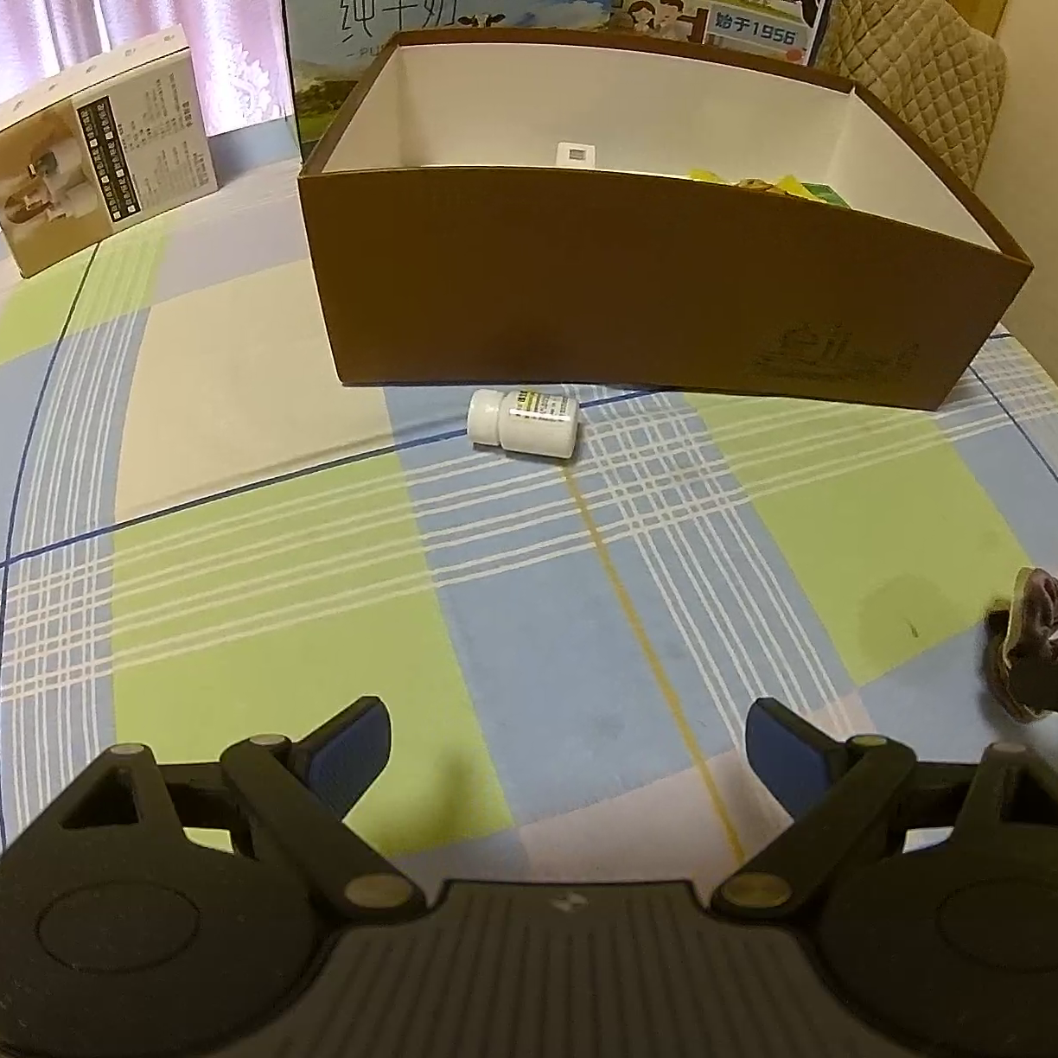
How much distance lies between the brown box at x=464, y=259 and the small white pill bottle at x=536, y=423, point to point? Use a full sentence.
The small white pill bottle at x=536, y=423 lies at a distance from the brown box at x=464, y=259 of about 7.7 cm.
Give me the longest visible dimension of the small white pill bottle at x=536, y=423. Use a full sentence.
The true length of the small white pill bottle at x=536, y=423, not its pixel size, is 4.8 cm.
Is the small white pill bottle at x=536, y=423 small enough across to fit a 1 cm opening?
nope
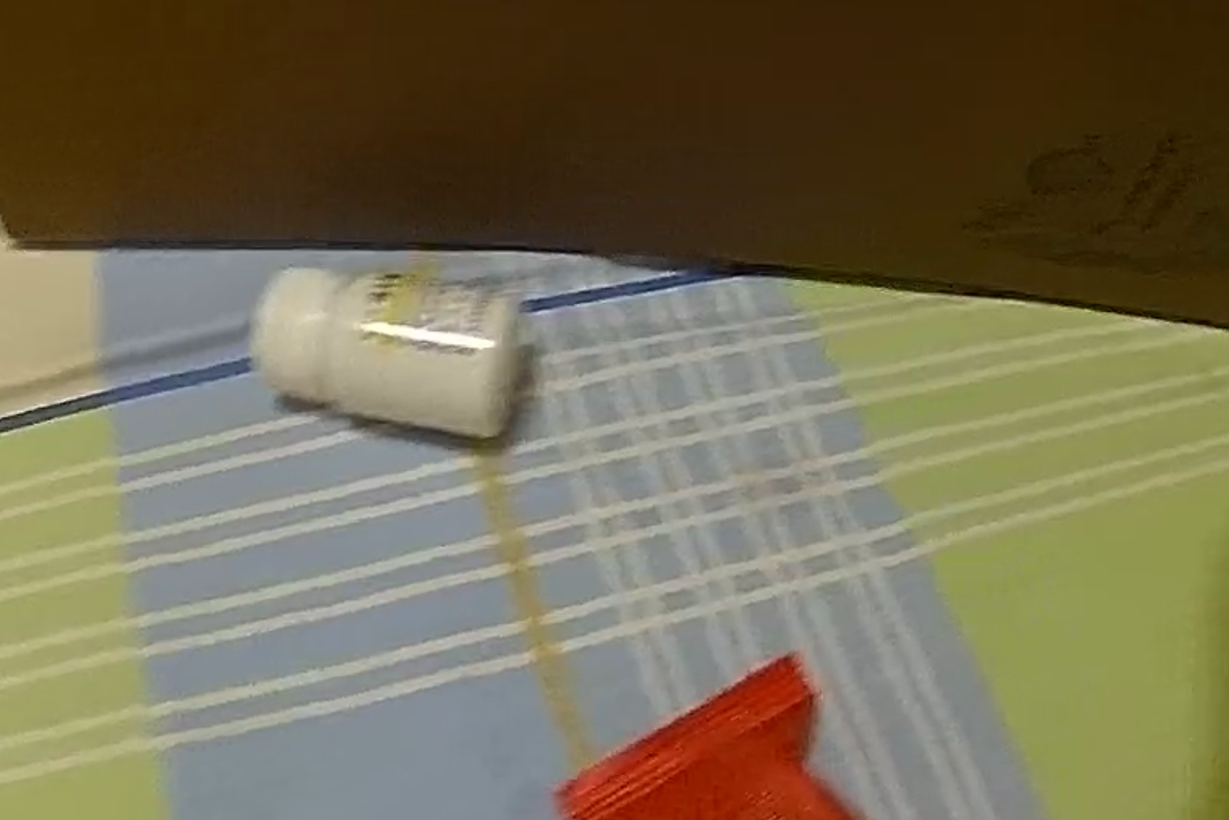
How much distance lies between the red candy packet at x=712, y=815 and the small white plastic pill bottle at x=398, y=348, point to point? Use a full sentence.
The small white plastic pill bottle at x=398, y=348 lies at a distance from the red candy packet at x=712, y=815 of about 9.8 cm.
